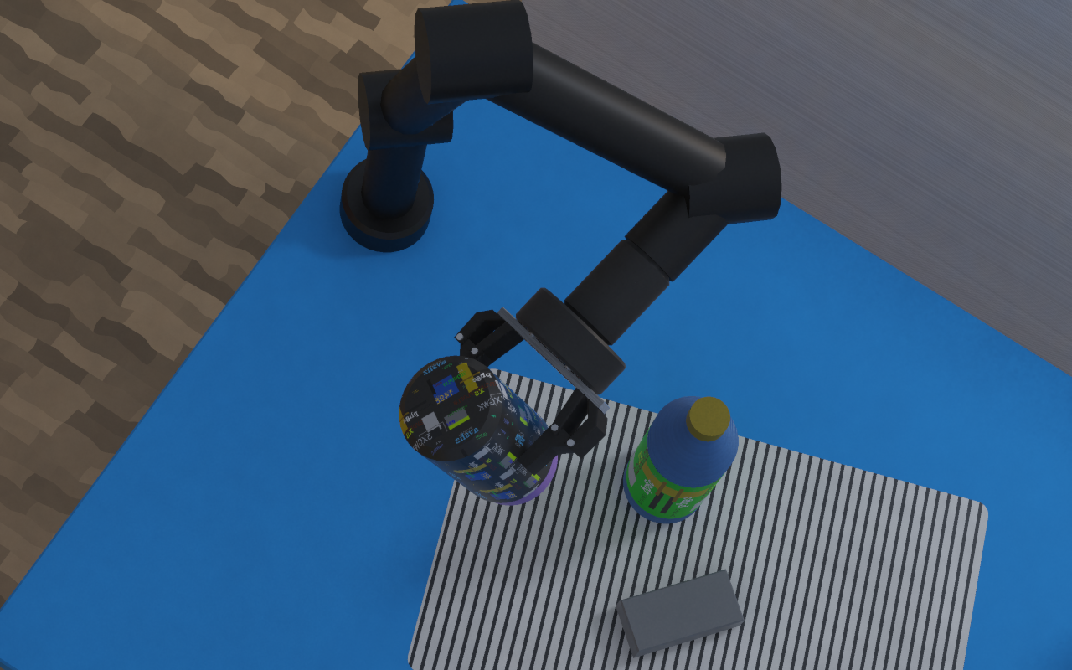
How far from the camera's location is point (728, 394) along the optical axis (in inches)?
69.59

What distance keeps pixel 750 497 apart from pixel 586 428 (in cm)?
38.9

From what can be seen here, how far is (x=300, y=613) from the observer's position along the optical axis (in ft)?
5.43

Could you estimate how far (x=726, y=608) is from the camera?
66.23 inches

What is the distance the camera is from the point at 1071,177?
6.462 feet

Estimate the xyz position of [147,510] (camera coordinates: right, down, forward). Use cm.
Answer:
(-29.6, 13.4, 166.7)

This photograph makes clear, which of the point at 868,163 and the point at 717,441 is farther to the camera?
the point at 868,163

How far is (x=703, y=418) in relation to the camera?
1.57 m

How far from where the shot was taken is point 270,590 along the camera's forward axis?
165.9 centimetres

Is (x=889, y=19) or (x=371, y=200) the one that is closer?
(x=371, y=200)

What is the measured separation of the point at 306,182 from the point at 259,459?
1.15 meters

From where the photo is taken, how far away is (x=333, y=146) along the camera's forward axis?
9.262 ft

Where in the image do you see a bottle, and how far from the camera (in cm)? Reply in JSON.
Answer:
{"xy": [681, 459], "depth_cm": 160.2}

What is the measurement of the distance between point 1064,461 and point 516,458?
1.957ft

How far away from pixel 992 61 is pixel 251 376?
2.286ft

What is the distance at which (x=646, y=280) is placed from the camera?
4.587 ft

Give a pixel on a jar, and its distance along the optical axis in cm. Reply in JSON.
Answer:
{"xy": [474, 430], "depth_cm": 134.4}

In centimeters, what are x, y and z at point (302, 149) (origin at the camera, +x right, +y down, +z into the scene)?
(-30.0, -23.9, 281.5)
